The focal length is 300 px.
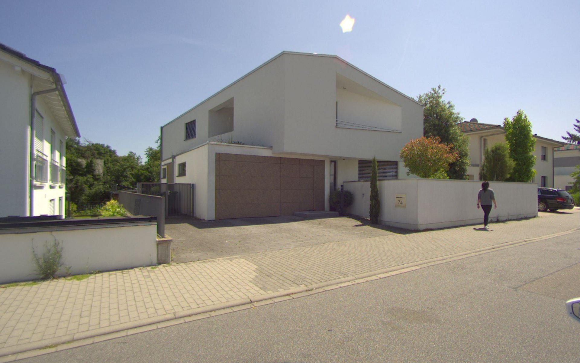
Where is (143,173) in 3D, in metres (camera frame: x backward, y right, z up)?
(-35.28, -17.60, 1.15)

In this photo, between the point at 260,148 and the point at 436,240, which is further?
the point at 260,148

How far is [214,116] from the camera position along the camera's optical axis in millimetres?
17643

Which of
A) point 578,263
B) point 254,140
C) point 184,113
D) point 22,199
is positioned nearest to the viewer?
point 578,263

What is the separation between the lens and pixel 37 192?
945cm

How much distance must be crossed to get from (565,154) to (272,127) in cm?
4439

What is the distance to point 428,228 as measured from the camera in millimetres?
10571

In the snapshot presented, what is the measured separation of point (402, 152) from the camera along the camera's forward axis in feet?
45.3

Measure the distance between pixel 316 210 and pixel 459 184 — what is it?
19.3 ft

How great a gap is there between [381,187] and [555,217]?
31.1ft

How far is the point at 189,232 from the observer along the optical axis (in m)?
8.78

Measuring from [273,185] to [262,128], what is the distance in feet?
8.25

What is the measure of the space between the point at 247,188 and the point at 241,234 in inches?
147

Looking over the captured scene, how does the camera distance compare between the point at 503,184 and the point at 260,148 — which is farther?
the point at 503,184

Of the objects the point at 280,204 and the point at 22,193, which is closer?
the point at 22,193

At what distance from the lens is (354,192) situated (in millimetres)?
14033

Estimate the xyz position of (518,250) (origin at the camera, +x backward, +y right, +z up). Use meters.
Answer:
(-7.31, 5.57, -1.58)

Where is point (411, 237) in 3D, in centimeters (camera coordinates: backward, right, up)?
(-869, 348, -151)

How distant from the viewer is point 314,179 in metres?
14.2

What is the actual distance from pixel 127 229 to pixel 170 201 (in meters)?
7.01

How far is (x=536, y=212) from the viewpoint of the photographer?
17.0 metres

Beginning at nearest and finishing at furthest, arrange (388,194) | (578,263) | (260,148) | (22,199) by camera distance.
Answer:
(578,263)
(22,199)
(388,194)
(260,148)

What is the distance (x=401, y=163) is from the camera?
1658 cm
